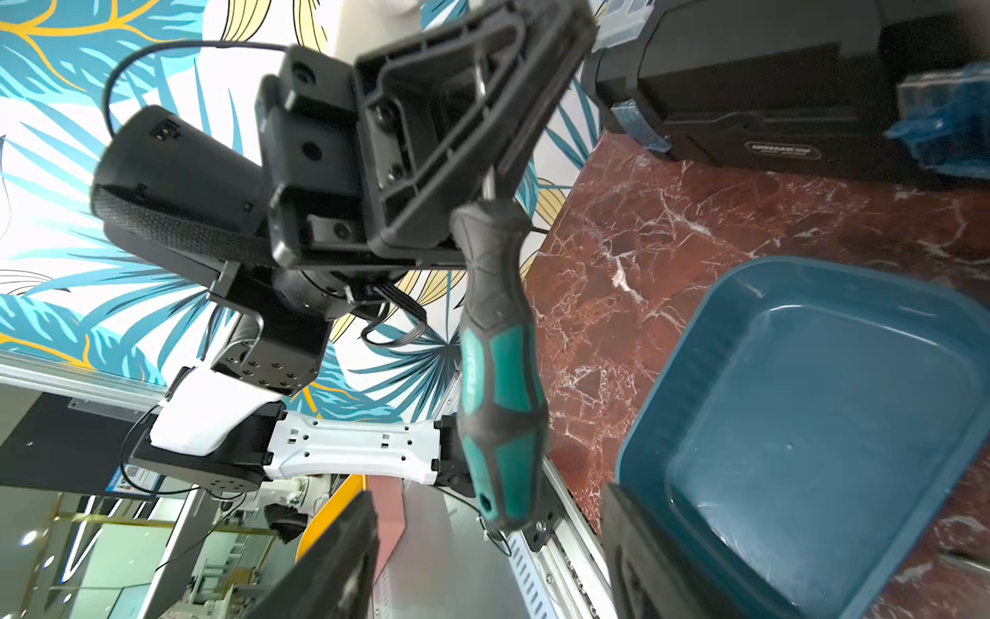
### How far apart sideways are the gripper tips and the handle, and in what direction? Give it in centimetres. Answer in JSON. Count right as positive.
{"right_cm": 0.3}

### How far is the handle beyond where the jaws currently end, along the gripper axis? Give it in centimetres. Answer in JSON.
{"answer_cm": 2.0}

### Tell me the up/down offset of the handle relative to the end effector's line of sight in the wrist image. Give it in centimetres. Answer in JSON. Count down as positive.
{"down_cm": -2.5}

